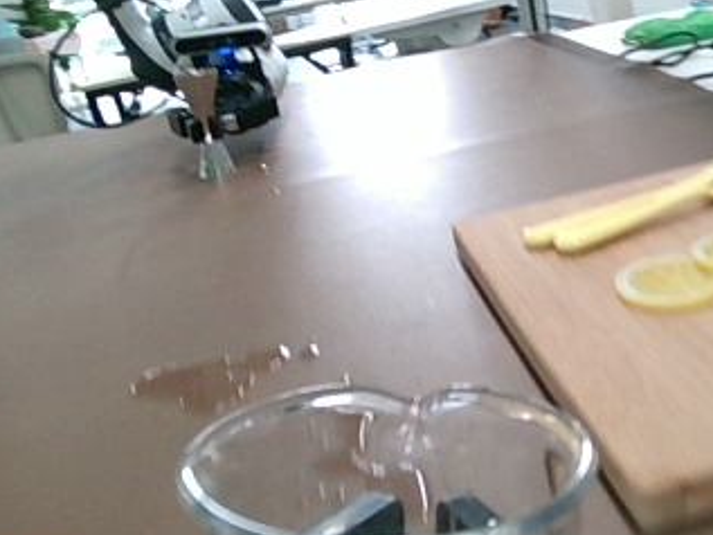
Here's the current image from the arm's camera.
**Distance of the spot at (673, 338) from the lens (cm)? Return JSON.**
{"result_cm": 37.4}

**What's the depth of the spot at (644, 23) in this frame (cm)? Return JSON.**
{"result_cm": 130.7}

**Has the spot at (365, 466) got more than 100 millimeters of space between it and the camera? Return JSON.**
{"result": true}

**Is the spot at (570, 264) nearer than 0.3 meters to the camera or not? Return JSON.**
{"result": false}

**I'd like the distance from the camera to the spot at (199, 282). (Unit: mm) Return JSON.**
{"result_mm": 665}

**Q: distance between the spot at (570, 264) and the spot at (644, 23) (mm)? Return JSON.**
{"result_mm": 970}

